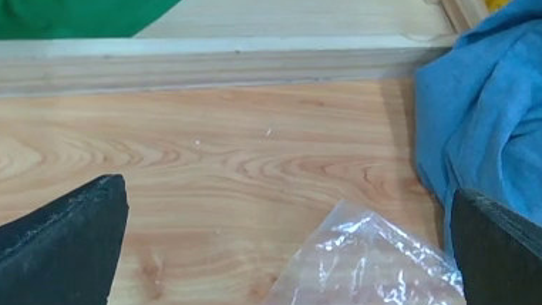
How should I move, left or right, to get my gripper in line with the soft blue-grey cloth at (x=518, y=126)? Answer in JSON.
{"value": "right"}
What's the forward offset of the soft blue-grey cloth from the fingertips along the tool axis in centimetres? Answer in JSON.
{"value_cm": 21.6}
